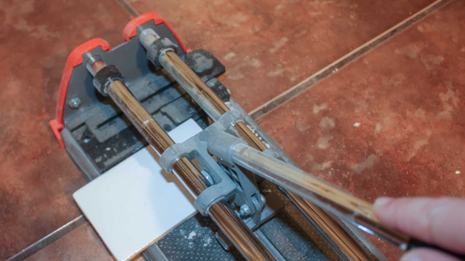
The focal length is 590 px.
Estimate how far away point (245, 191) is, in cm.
49.4
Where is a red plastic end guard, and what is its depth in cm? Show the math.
Position in the image: (65, 80)
Edges: (53, 133), (88, 40)
Size in the image = √((88 - 53)² + (133 - 40)²) = 99 px
Actual size ≈ 10.0 cm
Distance = focal length · actual size / size in the image = 590 · 10.0 / 99 = 59.6 cm
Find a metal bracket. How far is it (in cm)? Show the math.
Position in the image: (218, 169)
Edges: (195, 135), (257, 223)
Size in the image = √((257 - 195)² + (223 - 135)²) = 108 px
Actual size ≈ 9.1 cm
Distance = focal length · actual size / size in the image = 590 · 9.1 / 108 = 49.7 cm
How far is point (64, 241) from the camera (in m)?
0.611
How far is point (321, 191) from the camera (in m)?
0.384
